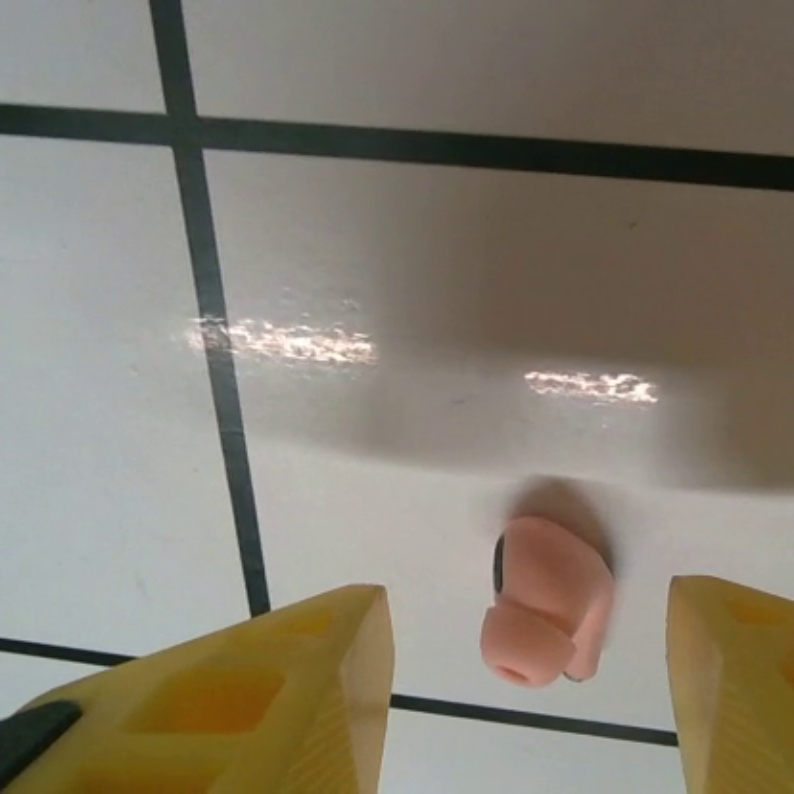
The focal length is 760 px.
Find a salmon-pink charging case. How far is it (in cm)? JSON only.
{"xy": [545, 622], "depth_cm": 10.7}
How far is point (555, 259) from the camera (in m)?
0.094
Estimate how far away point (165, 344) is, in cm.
10.7
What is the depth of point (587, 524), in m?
0.113
